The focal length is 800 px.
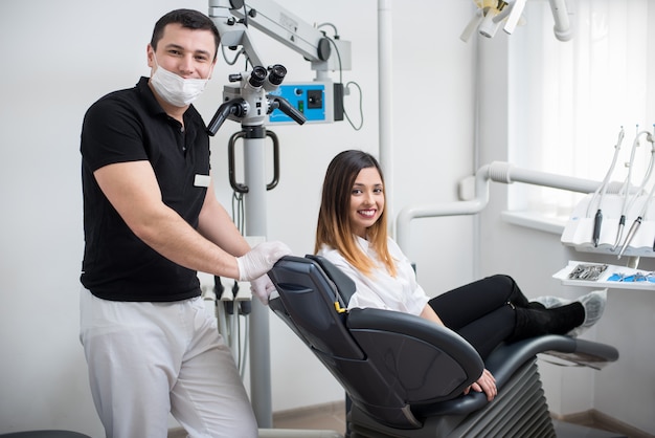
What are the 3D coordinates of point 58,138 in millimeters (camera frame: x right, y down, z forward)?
(-987, -293, 2920)

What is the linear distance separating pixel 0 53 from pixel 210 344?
4.58 ft

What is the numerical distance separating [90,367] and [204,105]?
1393mm

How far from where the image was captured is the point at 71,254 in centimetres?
299

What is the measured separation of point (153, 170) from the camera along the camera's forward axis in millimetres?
1942

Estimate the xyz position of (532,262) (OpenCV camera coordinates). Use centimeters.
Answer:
(88, 19, 344)

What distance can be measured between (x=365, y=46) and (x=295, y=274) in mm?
1774

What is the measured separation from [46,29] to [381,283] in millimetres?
1589

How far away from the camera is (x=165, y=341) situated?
6.61 feet

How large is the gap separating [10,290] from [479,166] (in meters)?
2.08

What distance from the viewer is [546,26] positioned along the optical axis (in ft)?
11.1

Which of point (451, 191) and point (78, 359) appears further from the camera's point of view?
point (451, 191)

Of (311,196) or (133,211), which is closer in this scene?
(133,211)

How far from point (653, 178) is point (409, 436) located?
61.2 inches

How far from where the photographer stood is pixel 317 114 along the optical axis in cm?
290

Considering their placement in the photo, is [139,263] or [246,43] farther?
[246,43]

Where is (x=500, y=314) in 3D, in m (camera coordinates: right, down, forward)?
(0.54, 0.30, 2.49)

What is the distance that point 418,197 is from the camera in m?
3.62

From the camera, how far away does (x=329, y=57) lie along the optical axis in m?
2.86

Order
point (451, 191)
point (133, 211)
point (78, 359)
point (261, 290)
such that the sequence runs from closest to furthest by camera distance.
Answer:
1. point (133, 211)
2. point (261, 290)
3. point (78, 359)
4. point (451, 191)

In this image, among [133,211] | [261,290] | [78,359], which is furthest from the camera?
[78,359]

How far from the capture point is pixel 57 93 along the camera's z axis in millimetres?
2900

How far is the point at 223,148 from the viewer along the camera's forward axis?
317 cm
